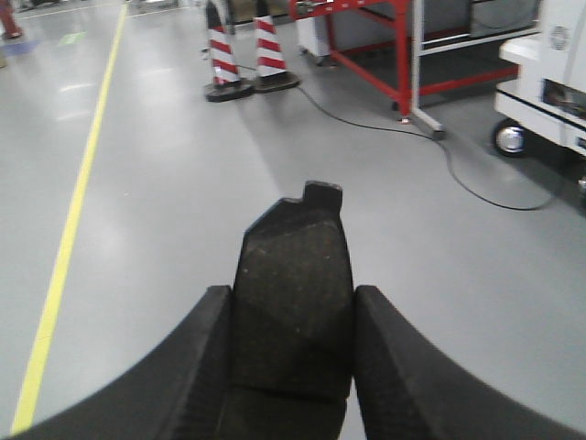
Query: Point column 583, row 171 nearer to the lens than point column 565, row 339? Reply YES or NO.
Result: NO
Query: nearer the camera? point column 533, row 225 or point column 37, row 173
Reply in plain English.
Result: Looks like point column 533, row 225.
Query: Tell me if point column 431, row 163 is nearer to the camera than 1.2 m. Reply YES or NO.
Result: NO
